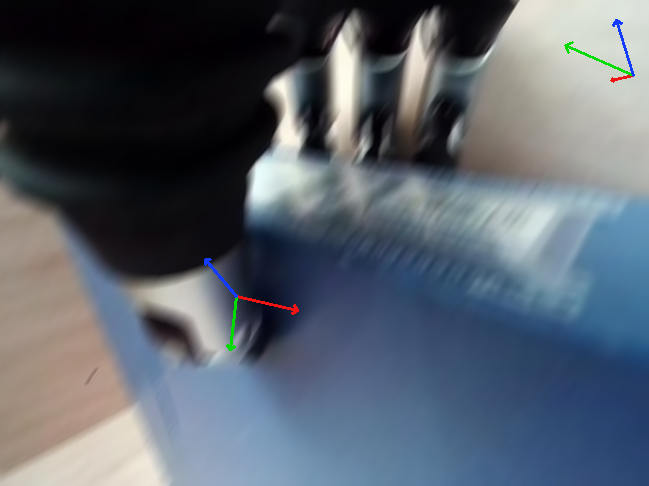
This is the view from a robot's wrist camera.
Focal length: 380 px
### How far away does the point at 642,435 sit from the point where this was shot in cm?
5.6

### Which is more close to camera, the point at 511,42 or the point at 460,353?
point at 460,353

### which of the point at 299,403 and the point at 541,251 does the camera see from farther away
point at 299,403

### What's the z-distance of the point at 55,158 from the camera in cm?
5.1

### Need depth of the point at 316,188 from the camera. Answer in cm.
11.2

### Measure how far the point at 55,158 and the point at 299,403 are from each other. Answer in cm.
9.0

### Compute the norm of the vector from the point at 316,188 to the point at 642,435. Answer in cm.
8.5

